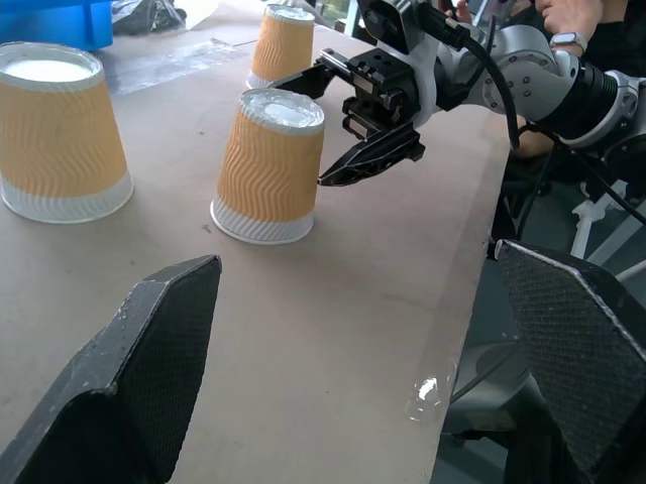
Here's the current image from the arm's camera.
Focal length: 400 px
### Checking: how far is point x=381, y=409 from my camera right now?
About 20.0 cm

### point x=233, y=19 further from lens than point x=602, y=279
Yes

### Depth-wise, point x=110, y=21 or point x=619, y=351: which comes first?
Point x=619, y=351

### Point x=110, y=21 from point x=296, y=469, distance?
About 47.4 cm

### Where along the depth axis is point x=296, y=469, counting from the camera?
About 16.9 cm

